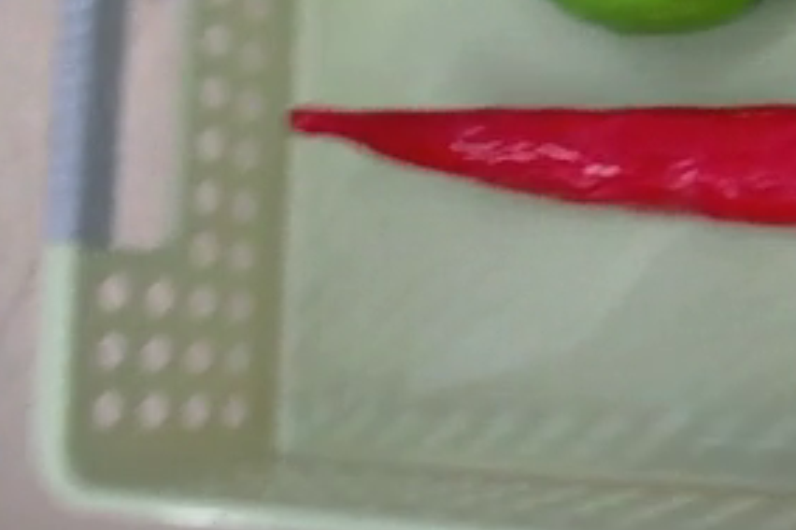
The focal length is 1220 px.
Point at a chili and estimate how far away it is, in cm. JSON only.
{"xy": [648, 158], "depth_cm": 30.0}
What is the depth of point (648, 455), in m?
0.319
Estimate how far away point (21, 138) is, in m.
0.422
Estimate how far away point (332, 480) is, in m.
0.316
